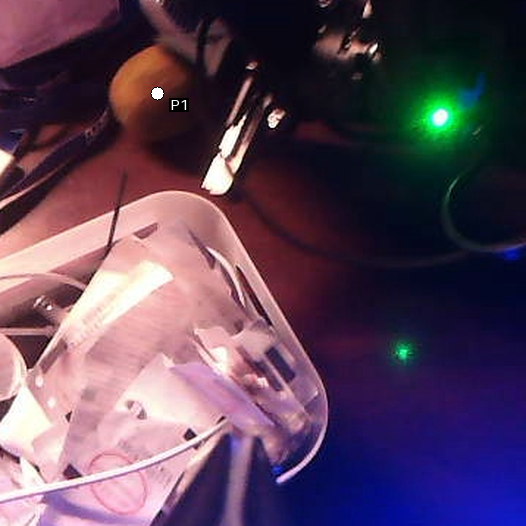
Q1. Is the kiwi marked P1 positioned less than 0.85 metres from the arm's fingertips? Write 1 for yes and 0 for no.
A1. 1

